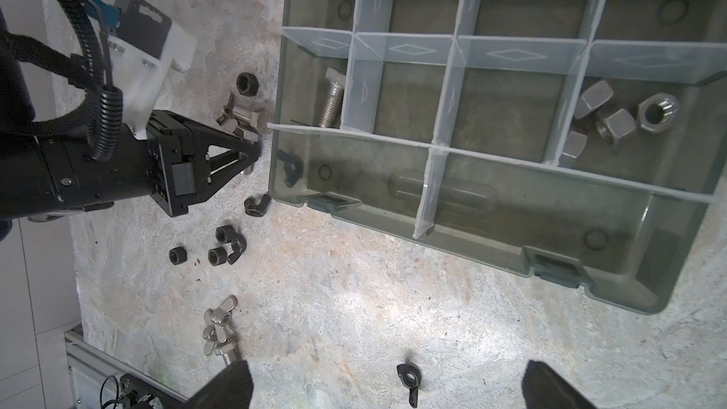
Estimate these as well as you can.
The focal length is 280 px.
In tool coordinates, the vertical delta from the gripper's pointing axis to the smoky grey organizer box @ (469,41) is 0.10 m up.
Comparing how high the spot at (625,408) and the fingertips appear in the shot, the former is lower.
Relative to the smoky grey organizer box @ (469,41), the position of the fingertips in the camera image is lower.
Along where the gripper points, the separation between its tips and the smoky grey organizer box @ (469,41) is 0.14 m.
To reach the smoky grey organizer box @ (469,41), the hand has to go right.
